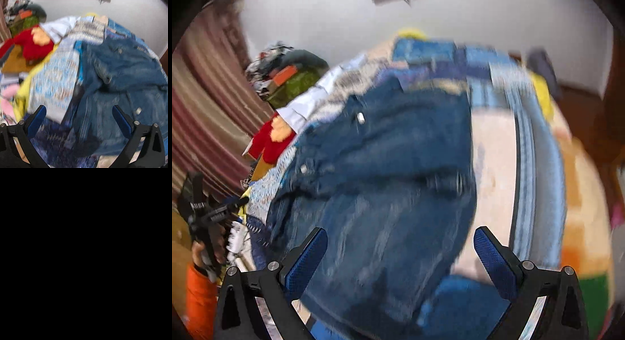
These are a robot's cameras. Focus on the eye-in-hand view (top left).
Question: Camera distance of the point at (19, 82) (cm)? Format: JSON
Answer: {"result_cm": 31.0}

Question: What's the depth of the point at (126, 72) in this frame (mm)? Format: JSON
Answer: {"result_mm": 311}

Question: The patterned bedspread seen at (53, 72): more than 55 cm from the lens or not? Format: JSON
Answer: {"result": false}

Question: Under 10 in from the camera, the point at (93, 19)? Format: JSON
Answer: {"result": false}

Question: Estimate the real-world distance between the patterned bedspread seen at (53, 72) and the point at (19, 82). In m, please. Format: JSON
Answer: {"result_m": 0.253}

